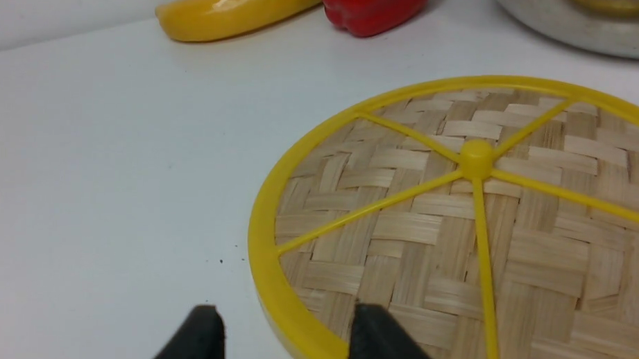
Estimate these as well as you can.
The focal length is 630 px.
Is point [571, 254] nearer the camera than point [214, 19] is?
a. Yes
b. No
a.
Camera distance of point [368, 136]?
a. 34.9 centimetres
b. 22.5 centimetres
a.
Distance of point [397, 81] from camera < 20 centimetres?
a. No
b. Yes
a.
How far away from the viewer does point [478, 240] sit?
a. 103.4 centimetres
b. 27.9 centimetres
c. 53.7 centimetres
b.
